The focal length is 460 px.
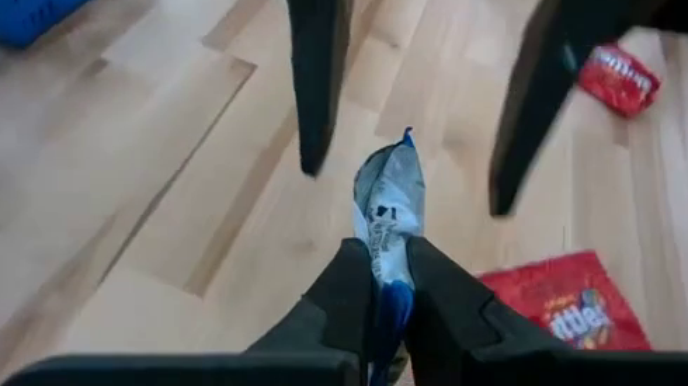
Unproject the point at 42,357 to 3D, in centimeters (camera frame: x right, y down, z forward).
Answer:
(-12.1, 6.6, 18.2)

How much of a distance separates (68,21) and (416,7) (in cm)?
25.7

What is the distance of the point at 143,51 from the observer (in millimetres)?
284

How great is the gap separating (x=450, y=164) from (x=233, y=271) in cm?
14.7

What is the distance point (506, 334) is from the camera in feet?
0.208

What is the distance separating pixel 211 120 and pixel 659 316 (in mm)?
276

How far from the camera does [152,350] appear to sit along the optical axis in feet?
0.627

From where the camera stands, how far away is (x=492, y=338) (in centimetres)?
6.3

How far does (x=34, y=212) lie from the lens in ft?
0.698

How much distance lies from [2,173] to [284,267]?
0.481ft

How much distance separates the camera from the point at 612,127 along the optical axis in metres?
0.339

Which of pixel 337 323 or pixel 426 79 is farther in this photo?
pixel 426 79

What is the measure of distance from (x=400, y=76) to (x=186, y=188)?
170 millimetres

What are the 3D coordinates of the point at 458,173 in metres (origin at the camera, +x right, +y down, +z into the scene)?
(0.071, -0.012, 0.281)

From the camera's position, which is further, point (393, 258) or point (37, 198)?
point (37, 198)

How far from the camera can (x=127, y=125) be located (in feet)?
0.823

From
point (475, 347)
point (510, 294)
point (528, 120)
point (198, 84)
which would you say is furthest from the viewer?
point (198, 84)

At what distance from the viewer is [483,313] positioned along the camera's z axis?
70mm

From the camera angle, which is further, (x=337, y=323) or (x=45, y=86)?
(x=45, y=86)

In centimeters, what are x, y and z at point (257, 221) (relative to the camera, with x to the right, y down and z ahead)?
(-4.5, 1.4, 23.5)

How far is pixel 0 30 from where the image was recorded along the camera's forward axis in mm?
251

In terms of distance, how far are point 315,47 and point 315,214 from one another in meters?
0.138

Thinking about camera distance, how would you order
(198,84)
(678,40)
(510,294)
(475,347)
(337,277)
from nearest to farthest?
(475,347)
(337,277)
(510,294)
(198,84)
(678,40)
